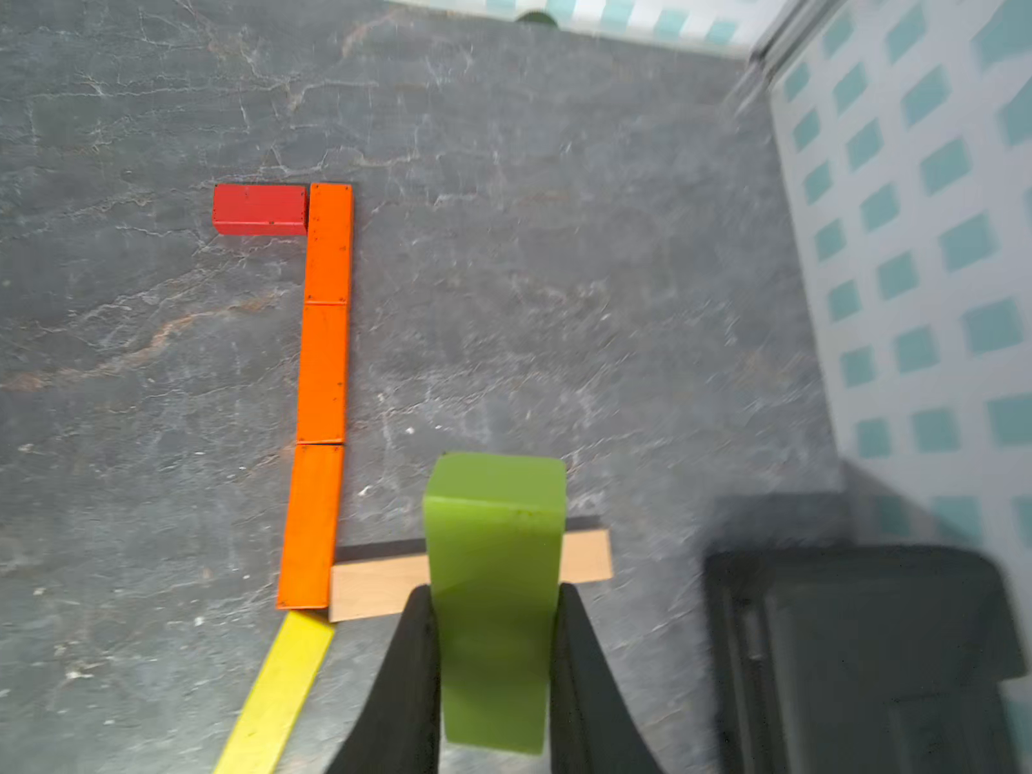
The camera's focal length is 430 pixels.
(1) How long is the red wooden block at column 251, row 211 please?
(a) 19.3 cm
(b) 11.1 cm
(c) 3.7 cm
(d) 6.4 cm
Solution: d
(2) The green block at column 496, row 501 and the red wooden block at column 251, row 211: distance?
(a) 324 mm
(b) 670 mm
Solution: a
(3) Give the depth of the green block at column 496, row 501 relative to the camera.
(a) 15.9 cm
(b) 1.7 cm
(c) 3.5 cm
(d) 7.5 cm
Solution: d
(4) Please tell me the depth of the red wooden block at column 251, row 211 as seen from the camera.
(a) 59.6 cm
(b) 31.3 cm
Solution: b
